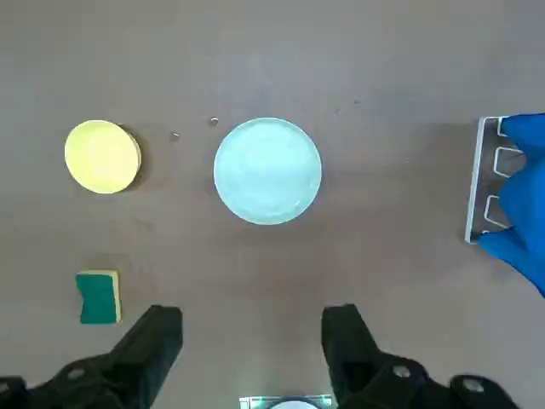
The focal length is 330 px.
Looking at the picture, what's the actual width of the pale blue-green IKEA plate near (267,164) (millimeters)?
Close to 183 millimeters.

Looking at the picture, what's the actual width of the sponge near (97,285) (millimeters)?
Close to 66 millimeters.

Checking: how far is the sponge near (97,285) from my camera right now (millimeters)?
It's 607 millimeters away.

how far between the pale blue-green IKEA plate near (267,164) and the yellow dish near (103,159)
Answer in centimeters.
~28.6 centimeters

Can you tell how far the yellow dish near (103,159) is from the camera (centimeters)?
That's 56.9 centimeters.

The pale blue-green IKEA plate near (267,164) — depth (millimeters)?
574 millimeters, roughly.

